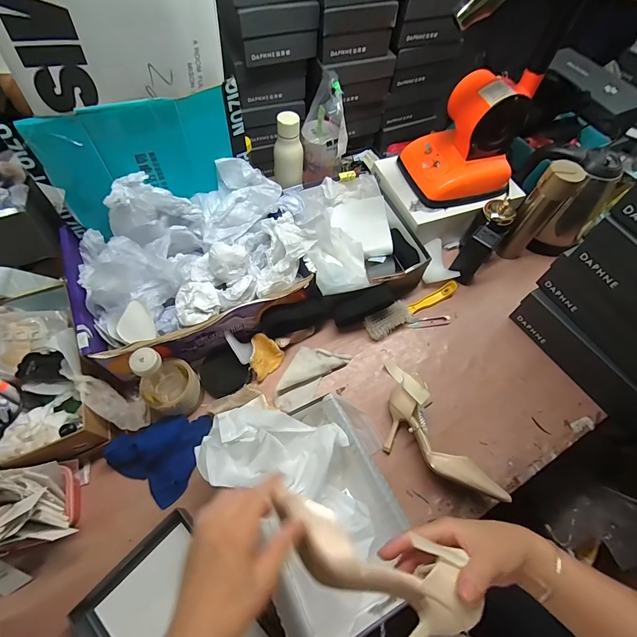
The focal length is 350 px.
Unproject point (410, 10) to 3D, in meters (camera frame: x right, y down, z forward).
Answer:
(0.189, -0.629, 0.717)

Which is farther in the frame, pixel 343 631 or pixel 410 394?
pixel 410 394

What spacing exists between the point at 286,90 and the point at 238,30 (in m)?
0.16

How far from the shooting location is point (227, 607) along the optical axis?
10.49 inches

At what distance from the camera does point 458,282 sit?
0.81m

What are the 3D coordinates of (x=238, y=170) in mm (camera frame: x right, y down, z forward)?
(-156, -289, 685)

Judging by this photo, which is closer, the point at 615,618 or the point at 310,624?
the point at 615,618

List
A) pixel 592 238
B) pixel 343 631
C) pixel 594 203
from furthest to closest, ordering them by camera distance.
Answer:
1. pixel 594 203
2. pixel 592 238
3. pixel 343 631

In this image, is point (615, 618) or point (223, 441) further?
point (223, 441)

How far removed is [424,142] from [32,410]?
0.90 metres

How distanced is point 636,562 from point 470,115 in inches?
41.13

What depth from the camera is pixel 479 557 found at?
34.2 centimetres

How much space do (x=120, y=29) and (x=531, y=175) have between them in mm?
826

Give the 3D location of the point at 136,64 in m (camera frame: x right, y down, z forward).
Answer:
(-0.264, -0.367, 0.509)

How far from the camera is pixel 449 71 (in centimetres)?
88.3

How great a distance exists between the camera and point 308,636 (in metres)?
0.45

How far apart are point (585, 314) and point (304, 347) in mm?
531

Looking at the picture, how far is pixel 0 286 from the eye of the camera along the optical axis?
24.30 inches

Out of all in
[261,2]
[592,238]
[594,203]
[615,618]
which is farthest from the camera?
[594,203]

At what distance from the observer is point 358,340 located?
0.75 metres

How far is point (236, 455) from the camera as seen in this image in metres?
0.48

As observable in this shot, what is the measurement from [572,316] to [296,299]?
1.728 ft

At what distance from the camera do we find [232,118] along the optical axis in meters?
0.63
